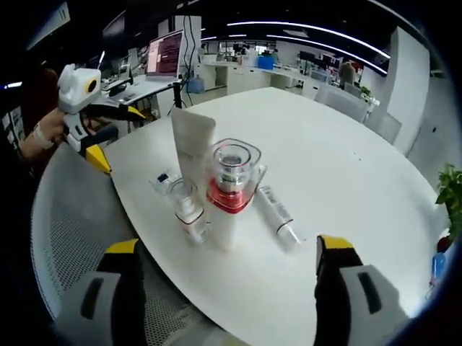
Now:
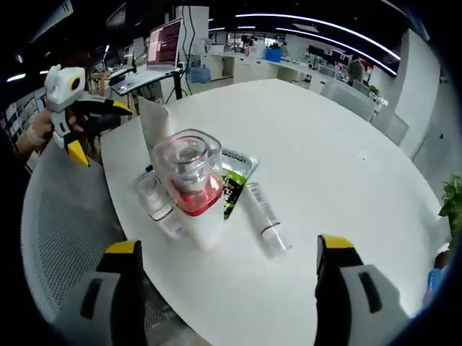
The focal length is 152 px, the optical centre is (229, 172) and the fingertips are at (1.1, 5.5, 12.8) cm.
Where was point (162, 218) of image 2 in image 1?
[193, 222]
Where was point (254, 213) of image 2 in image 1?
[269, 213]
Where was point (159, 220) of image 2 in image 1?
[191, 223]
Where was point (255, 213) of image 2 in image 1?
[269, 212]
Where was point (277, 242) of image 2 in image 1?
[292, 237]
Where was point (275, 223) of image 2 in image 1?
[288, 220]
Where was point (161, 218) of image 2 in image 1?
[192, 221]
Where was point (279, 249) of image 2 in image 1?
[294, 243]
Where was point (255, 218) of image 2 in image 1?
[270, 217]
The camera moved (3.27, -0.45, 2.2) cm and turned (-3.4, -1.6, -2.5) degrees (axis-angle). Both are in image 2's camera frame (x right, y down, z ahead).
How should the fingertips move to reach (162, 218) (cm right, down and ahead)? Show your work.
In image 1: (193, 222)
Lens distortion: too large to triangulate
Depth by eye: about 14.5 cm
Right of the camera: about -7.1 cm
Down from the camera: about 4.9 cm
From the fingertips = (right, down, depth) - fingertips = (-7.1, 4.9, 14.5) - (1.1, 5.5, 12.8) = (-8.2, -0.6, 1.7) cm
Between the fingers? no
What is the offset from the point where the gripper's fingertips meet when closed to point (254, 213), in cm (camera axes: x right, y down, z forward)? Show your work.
In image 1: (269, 213)
Lens distortion: too large to triangulate
Depth by eye: about 21.8 cm
Right of the camera: about 3.7 cm
Down from the camera: about 6.0 cm
From the fingertips = (right, down, depth) - fingertips = (3.7, 6.0, 21.8) - (1.1, 5.5, 12.8) = (2.6, 0.5, 9.0) cm
Between the fingers? no
